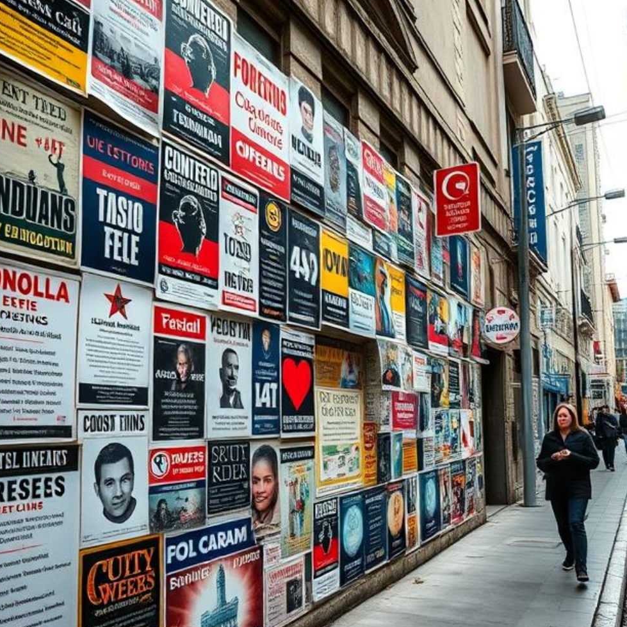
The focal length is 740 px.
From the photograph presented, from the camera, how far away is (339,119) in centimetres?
828

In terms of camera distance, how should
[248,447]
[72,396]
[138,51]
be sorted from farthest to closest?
[248,447] > [138,51] > [72,396]

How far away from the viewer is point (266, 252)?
19.6 feet

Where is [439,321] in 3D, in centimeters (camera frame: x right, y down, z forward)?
(180, 11, 1063)

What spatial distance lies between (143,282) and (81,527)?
4.71 ft

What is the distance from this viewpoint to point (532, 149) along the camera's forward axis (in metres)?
20.0

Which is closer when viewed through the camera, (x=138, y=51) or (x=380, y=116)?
(x=138, y=51)

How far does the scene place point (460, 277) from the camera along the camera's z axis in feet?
39.7

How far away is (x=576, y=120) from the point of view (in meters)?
14.8

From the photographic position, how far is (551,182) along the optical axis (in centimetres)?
3131

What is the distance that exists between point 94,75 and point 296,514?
3.81 meters

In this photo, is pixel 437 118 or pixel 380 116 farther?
pixel 437 118

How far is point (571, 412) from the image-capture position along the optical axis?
8.28 metres

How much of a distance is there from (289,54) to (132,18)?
2559 millimetres

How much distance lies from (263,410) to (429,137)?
6420 millimetres

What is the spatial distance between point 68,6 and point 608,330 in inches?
3031

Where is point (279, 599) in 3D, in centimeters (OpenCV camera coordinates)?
(-26, 222, 574)

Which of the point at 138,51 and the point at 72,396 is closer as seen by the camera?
the point at 72,396

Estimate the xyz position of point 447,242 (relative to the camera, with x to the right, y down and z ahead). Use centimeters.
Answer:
(208, -110, 1146)

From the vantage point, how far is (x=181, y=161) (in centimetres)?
489

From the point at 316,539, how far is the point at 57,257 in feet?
12.4

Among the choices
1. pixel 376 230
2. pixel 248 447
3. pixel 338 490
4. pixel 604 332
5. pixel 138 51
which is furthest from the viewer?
pixel 604 332

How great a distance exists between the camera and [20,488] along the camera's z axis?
11.3ft
